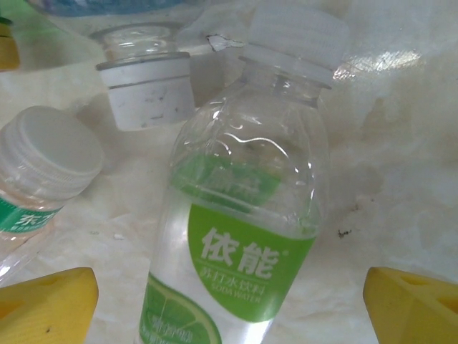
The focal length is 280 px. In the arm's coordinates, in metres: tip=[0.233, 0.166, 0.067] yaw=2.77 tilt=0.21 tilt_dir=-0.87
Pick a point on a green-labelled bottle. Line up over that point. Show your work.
Green-labelled bottle: pixel (247, 236)
Going straight down, the gripper lands at: (232, 275)
Offset right in the picture ≈ 0.004 m
Offset up in the picture ≈ 0.014 m
Picture right, in the arm's axes = (cos(yaw), sin(yaw)) = (cos(2.77), sin(2.77)) = (-0.932, 0.363)
Picture up, in the arm's axes = (-sin(yaw), cos(yaw)) = (-0.363, -0.932)
Move = offset right · picture right + offset up · picture up = 0.004 · (-0.932, 0.363) + 0.014 · (-0.363, -0.932) = (-0.009, -0.012) m
New position = tip + move = (0.233, 0.166) + (-0.009, -0.012) = (0.224, 0.154) m
Distance to move = √((-0.009)² + (-0.012)²) = 0.015 m
Already lined up (within 0.02 m)? 0.015 < 0.02, so yes
